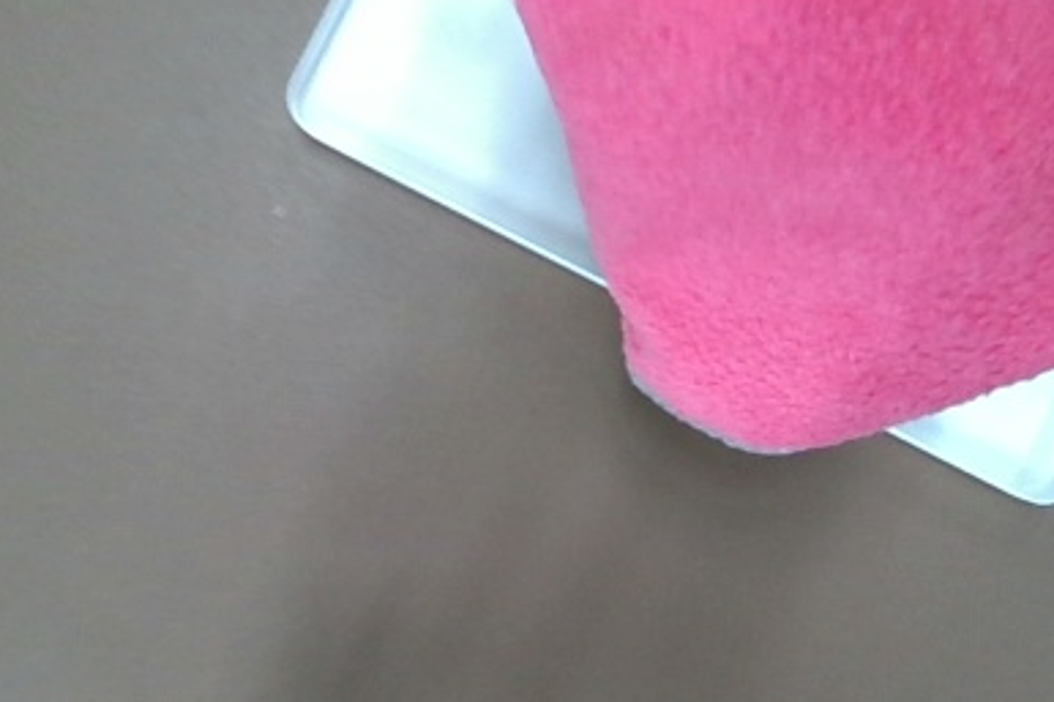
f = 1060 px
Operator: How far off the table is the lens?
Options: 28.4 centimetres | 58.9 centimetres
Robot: 28.4 centimetres
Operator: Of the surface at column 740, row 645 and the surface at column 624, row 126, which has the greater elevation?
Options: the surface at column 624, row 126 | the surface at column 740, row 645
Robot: the surface at column 624, row 126
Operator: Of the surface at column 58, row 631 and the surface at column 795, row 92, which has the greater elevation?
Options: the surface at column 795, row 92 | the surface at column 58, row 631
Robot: the surface at column 795, row 92
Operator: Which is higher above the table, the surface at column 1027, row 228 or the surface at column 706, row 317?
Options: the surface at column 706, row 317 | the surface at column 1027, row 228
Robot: the surface at column 1027, row 228
